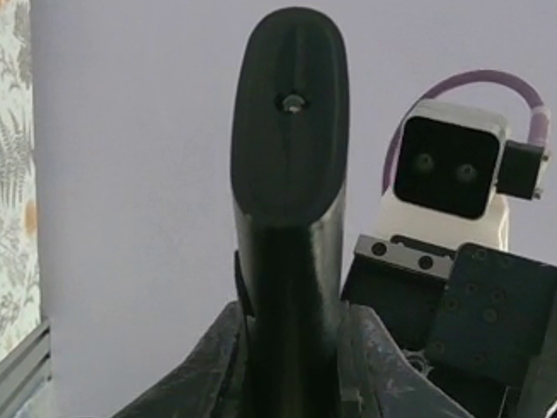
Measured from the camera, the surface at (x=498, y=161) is 29.8 centimeters away.
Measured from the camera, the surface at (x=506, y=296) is 27.8 centimeters away.
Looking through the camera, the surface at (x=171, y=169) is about 85.7 centimeters away.
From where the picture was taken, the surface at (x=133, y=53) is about 83.8 centimeters away.
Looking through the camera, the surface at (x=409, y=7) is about 83.9 centimeters away.
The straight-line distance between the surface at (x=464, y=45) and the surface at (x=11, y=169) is 51.5 centimeters.
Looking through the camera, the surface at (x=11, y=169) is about 74.6 centimeters away.
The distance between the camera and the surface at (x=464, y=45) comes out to 84.4 centimeters.
